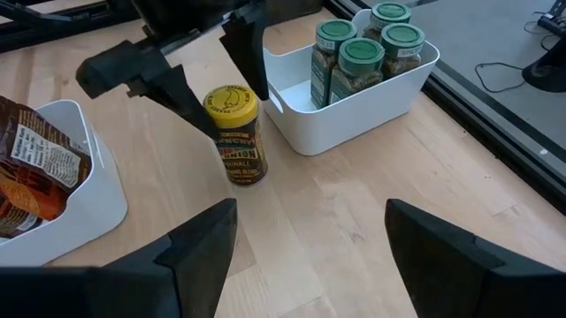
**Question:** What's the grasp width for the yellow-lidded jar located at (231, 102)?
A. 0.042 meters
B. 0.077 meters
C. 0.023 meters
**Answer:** A

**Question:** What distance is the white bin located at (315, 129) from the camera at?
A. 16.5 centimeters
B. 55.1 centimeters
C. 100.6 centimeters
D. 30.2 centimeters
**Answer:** D

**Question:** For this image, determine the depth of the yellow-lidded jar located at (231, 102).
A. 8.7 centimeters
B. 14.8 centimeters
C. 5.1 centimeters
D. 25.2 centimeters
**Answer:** D

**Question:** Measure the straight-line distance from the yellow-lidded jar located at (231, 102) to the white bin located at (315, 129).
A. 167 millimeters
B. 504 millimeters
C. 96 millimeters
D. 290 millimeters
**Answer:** C

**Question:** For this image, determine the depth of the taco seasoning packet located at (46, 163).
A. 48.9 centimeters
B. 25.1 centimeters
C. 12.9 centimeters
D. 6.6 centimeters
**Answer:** B

